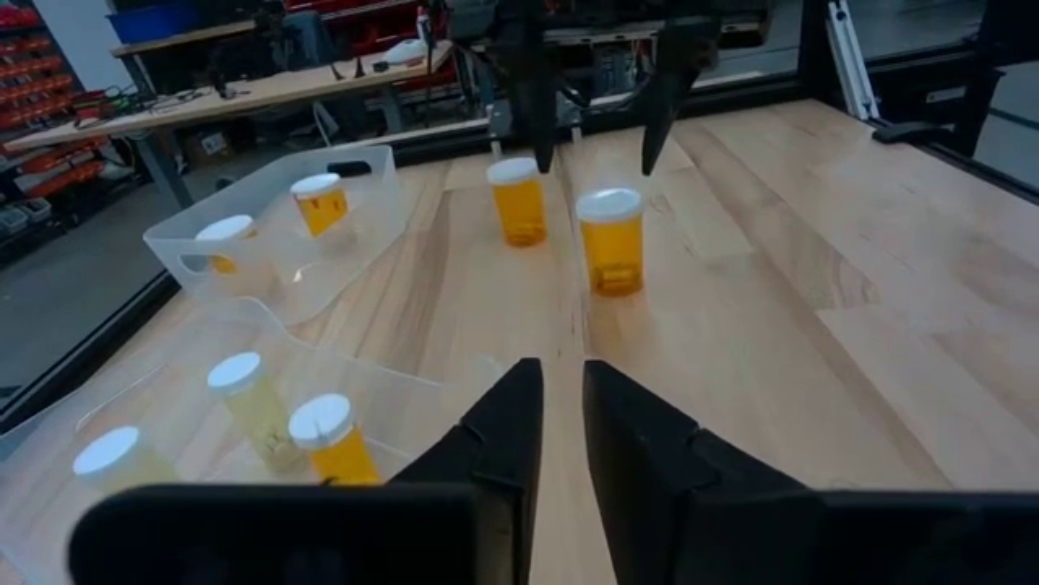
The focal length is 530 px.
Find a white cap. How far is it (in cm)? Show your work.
Position in the image: (322, 420)
Opposite edges: (292, 437), (350, 408)
Apparent span = √((350 − 292)² + (437 − 408)²) = 65 px
Actual span ≈ 2.6 cm
Distance = focal length × actual span / apparent span = 530 × 2.6 / 65 = 21.2 cm
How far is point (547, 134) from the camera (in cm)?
32.3
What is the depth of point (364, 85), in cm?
205.0
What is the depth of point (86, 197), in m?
3.716
